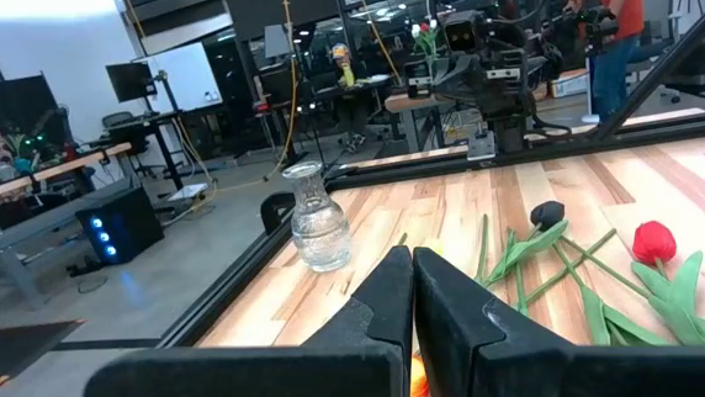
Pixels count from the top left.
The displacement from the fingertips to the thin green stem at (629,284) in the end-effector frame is 216 mm right, 137 mm down and 208 mm forward.
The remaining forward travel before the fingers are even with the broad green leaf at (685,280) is 182 mm.
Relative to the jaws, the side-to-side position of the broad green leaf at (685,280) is 242 mm right.
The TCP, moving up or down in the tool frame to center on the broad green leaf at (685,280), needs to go 117 mm down.
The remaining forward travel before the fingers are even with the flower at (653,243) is 235 mm.
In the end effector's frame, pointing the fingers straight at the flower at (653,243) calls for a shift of 249 mm right and 110 mm down.
